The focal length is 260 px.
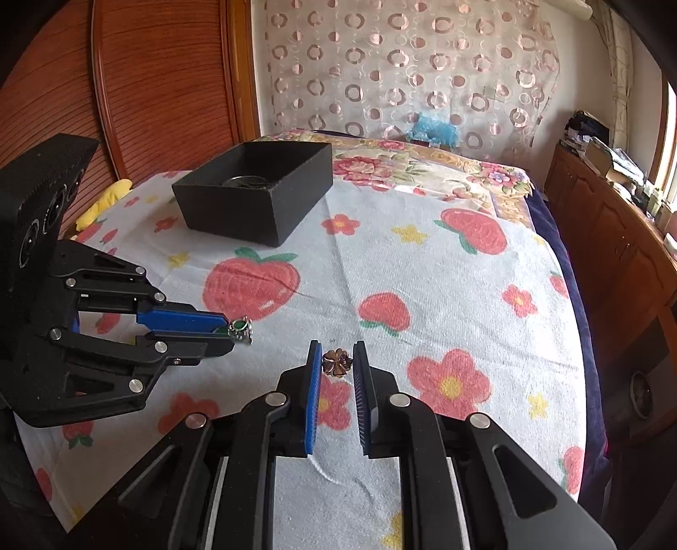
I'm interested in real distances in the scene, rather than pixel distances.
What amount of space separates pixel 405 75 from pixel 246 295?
2017 mm

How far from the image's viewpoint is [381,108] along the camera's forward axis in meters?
1.638

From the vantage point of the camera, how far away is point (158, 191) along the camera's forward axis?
0.344 metres

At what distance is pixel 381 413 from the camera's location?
0.248 ft

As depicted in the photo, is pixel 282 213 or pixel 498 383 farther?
pixel 282 213

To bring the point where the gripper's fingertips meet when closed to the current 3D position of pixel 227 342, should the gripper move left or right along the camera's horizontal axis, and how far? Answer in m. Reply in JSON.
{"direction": "left", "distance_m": 0.068}

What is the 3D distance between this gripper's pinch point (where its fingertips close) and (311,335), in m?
0.038

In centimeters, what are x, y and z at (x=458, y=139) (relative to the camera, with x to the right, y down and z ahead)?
(90.3, -108.3, 156.7)

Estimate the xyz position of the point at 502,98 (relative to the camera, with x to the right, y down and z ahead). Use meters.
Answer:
(1.159, -1.311, 1.193)

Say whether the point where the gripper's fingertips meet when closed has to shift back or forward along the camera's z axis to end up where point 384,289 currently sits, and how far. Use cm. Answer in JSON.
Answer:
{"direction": "forward", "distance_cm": 5.9}

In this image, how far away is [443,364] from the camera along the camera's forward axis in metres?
0.146

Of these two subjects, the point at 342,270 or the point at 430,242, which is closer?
the point at 342,270

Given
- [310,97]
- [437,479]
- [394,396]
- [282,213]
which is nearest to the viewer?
[437,479]

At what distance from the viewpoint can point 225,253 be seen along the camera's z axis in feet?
0.725

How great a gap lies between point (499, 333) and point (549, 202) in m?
2.015

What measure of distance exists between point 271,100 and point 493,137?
1834 millimetres

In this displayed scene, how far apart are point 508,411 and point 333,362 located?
4.42 inches

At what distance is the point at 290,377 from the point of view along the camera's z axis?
0.304 feet

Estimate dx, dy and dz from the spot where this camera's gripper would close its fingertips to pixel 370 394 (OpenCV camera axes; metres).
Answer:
(0.010, 0.000, -0.047)

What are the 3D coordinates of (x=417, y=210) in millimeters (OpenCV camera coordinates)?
(85, -80, 262)

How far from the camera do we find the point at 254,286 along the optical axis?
193 millimetres

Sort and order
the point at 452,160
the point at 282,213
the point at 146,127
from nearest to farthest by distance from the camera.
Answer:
the point at 282,213 → the point at 146,127 → the point at 452,160

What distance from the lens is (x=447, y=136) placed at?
1547mm

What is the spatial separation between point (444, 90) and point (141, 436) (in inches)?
85.13

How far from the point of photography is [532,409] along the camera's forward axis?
0.116 meters

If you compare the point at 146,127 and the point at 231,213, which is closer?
the point at 231,213

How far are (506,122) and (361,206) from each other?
1913 mm
